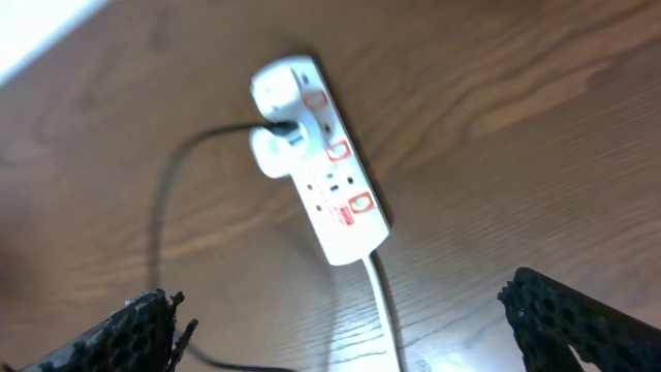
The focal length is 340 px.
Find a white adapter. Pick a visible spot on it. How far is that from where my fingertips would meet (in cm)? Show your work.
Where the fingertips would meet: at (326, 307), depth ≈ 9.5 cm
White adapter: at (313, 155), depth ≈ 30.4 cm
Ahead = object depth − fingertip depth = 30.4 − 9.5 = 20.9 cm
Right of the fingertips ≈ -1.2 cm
Down from the fingertips ≈ -6.1 cm
Distance = √(ahead² + right² + down²) = √(20.9² + (-1.2)² + (-6.1)²) = 21.8 cm
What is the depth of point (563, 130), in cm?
29.6
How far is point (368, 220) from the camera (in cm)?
32.1
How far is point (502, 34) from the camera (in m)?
0.306
